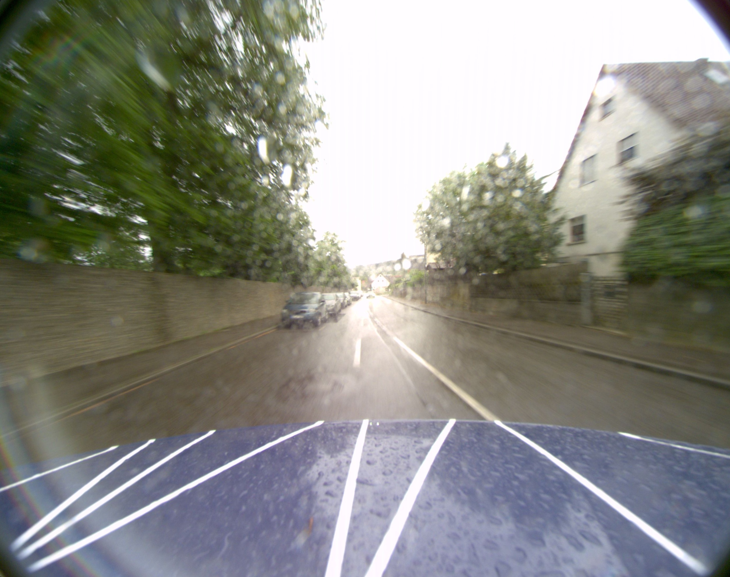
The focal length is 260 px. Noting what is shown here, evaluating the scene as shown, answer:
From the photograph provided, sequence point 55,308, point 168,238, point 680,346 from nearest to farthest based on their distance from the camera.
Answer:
point 55,308, point 680,346, point 168,238

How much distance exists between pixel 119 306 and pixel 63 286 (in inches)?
48.8

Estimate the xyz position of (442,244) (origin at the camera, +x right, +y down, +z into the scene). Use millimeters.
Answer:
(5986, -3718, 20200)

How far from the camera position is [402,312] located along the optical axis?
1925 cm

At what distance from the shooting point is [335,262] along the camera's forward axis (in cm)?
4291

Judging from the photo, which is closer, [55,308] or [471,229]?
[55,308]

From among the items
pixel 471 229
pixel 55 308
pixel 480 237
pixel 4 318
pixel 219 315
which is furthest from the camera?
pixel 471 229

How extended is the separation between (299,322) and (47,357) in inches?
261

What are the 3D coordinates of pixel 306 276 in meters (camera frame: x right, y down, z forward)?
(-5.31, -1.34, 22.63)

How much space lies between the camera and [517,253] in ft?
36.4

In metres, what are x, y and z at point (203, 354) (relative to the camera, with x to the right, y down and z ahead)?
(-4.42, 1.71, 6.96)

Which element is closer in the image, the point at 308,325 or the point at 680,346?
the point at 680,346

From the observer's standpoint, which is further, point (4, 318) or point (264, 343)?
point (264, 343)

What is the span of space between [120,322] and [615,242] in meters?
18.1

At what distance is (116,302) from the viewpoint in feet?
21.0

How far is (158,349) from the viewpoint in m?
7.48

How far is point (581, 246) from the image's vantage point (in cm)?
1318

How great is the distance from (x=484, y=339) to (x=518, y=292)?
2569 mm

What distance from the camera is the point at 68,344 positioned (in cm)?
531

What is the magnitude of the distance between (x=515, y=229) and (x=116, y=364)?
13921 millimetres

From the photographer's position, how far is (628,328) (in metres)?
6.73

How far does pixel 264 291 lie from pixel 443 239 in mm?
12053

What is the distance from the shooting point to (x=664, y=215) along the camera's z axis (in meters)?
6.13
